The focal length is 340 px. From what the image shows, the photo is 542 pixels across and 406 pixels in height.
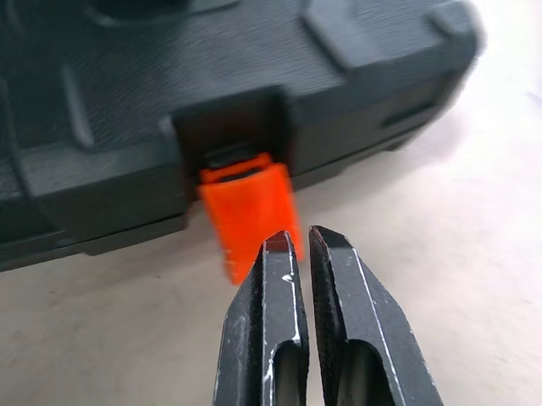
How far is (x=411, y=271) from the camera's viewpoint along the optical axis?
142mm

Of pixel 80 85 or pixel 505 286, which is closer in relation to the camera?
pixel 80 85

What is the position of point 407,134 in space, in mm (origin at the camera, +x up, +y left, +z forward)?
(32, -66, 155)

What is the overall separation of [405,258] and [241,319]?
0.337ft

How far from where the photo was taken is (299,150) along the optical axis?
11.4 centimetres

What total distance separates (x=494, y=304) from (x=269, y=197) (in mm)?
105

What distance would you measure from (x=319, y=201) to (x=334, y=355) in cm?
8.7

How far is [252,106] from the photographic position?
102 mm

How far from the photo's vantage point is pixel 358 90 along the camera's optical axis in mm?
109

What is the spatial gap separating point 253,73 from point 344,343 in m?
0.079

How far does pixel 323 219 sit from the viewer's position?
0.462 feet

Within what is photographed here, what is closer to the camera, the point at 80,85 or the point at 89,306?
the point at 80,85

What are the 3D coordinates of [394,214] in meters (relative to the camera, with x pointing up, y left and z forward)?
(-0.005, -0.057, 0.150)

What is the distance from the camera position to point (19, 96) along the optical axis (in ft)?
0.289

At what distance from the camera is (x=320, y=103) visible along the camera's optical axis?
104mm

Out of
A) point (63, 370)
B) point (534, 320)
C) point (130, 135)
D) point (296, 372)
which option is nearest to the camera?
point (296, 372)

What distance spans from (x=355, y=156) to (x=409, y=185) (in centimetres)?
3.2

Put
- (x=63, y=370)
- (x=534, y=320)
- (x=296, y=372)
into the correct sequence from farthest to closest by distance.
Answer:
(x=534, y=320), (x=63, y=370), (x=296, y=372)

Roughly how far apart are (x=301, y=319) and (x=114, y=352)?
0.281 feet

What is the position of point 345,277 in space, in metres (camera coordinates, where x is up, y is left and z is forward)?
(-0.015, -0.017, 0.070)

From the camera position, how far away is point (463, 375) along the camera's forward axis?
0.125 m

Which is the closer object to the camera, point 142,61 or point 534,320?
point 142,61

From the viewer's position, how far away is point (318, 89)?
10.3cm
